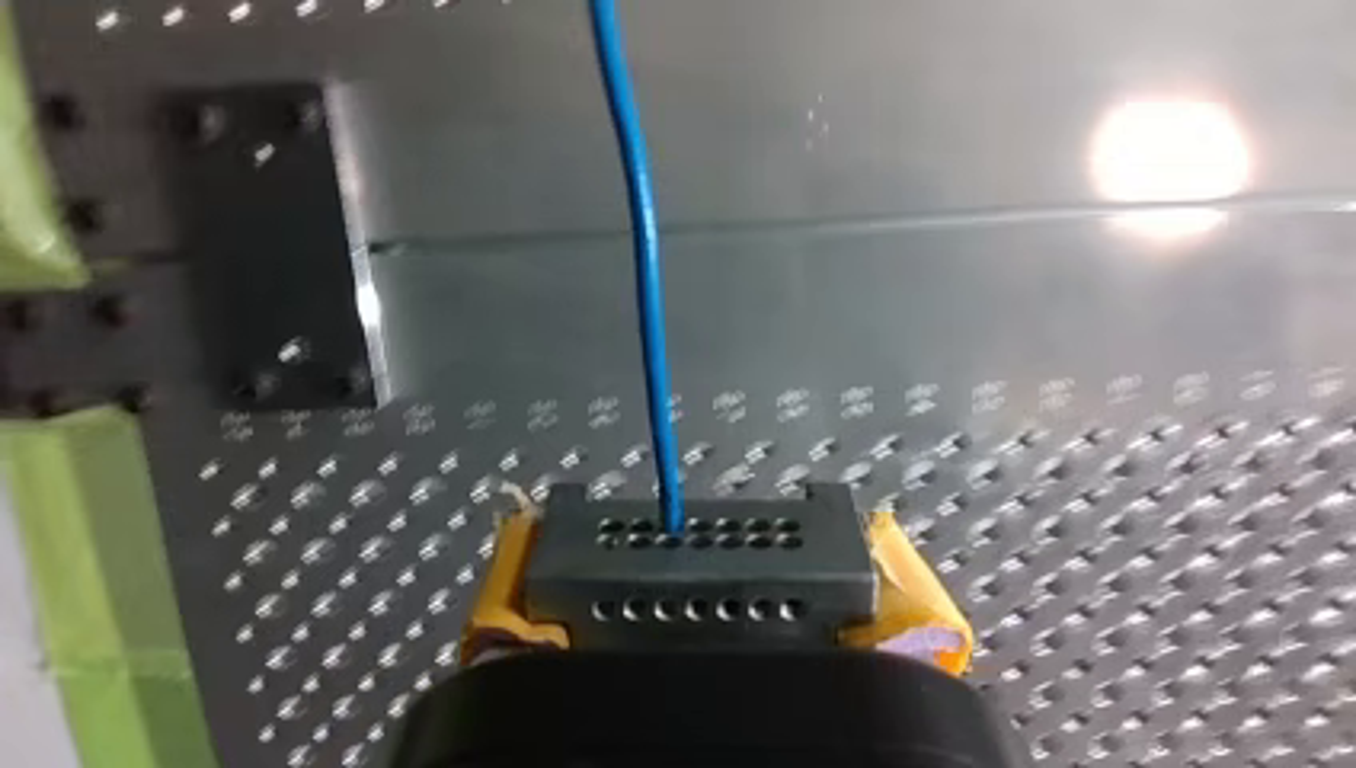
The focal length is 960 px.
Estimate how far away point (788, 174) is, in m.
0.282
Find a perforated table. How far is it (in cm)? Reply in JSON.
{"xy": [1037, 529], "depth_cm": 30.9}
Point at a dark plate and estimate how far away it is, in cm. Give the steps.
Location: (263, 241)
Edges: (236, 87), (289, 406)
Apparent size = √((289 − 236)² + (406 − 87)²) = 323 px
Real size ≈ 9.6 cm
Distance = focal length × real size / apparent size = 960 × 9.6 / 323 = 28.5 cm
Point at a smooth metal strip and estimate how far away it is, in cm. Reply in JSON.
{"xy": [829, 302], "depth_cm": 29.2}
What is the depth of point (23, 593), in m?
0.336
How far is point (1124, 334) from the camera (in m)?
0.290
